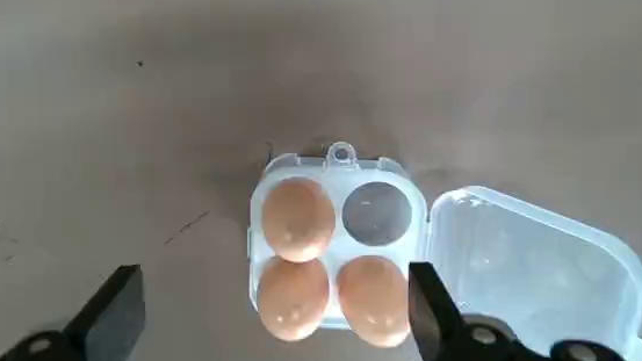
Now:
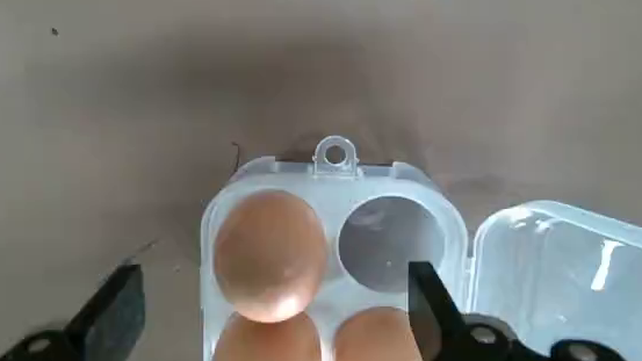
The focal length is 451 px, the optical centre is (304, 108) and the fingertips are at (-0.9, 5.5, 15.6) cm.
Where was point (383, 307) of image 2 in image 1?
[371, 255]
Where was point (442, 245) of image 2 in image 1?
[410, 214]
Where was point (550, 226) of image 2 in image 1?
[480, 203]
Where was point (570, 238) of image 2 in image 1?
[493, 212]
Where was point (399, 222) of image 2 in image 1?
[383, 198]
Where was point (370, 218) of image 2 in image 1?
[363, 196]
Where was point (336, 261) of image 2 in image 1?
[340, 225]
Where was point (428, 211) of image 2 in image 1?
[402, 192]
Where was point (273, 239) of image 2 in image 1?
[300, 211]
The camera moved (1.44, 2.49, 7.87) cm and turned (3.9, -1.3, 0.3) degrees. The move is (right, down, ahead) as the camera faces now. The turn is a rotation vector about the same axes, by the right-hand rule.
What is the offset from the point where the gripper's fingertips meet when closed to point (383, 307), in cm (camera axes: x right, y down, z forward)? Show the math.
Match in image 1: (371, 255)
Lens distortion: small
With the camera's turn undone = (371, 255) rotated by (-3.9, 1.3, -0.3) degrees = (384, 290)
Shift in y = 290 - 307 = -17 px
Pixels from centre = 290 - 108 = 182 px
Depth = (focal length * move down - pixels from centre * move ahead) / shift = (451 * 2.49 - 182 * 7.87) / (-17) = (1122.99 - 1432.34) / (-17) = -309.35 / (-17) = 18.2 cm
Right of the camera = (x - centre x) * depth / focal length = (383 - 304) * 18.2 / 451 = 3.2 cm
Down from the camera = (y - centre y) * depth / focal length = (307 - 108) * 18.2 / 451 = 8.0 cm
Offset = (right, down, depth) - fingertips = (3.2, 8.0, 18.2) - (-0.9, 5.5, 15.6) = (4.1, 2.5, 2.6) cm
Between the fingers? no
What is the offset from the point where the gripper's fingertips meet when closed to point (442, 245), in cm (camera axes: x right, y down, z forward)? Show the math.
Match in image 1: (410, 214)
Lens distortion: small
With the camera's turn undone = (410, 214) rotated by (-3.9, 1.3, -0.3) degrees = (424, 247)
Shift in x = 424 - 442 = -18 px
Pixels from centre = 424 - 304 = 120 px
Depth = (focal length * move right - pixels from centre * move ahead) / shift = (451 * 1.44 - 120 * 7.87) / (-18) = (649.44 - 944.4) / (-18) = -294.96 / (-18) = 16.4 cm
Right of the camera = (x - centre x) * depth / focal length = (442 - 304) * 16.4 / 451 = 5.0 cm
Down from the camera = (y - centre y) * depth / focal length = (245 - 108) * 16.4 / 451 = 5.0 cm
Offset = (right, down, depth) - fingertips = (5.0, 5.0, 16.4) - (-0.9, 5.5, 15.6) = (5.9, -0.5, 0.8) cm
Between the fingers? no
